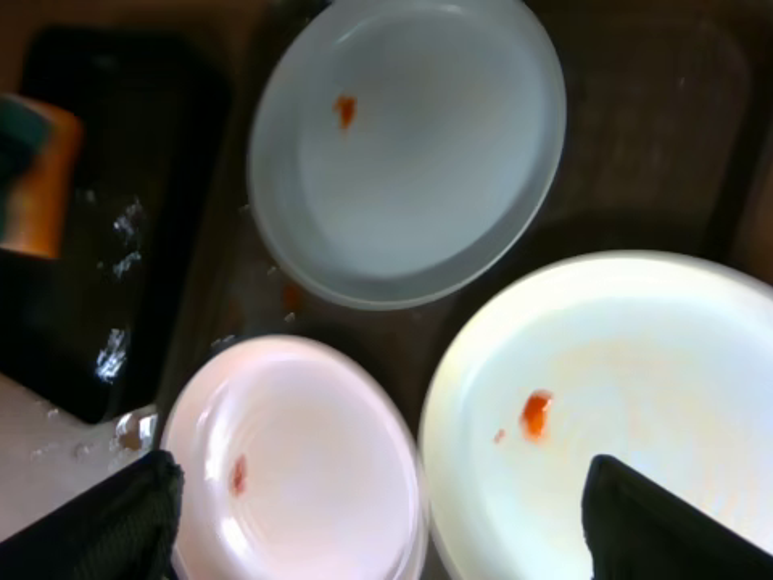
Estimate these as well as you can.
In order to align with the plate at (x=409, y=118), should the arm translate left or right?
right
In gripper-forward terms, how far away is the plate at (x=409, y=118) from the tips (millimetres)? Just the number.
253
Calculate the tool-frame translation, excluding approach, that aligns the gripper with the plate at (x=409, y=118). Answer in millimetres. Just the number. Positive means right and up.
(17, 34)
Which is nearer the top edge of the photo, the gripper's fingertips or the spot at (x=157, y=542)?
the gripper's fingertips
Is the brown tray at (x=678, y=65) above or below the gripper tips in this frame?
above
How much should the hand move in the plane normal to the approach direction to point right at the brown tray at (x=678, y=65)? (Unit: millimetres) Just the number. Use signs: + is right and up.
(145, 65)
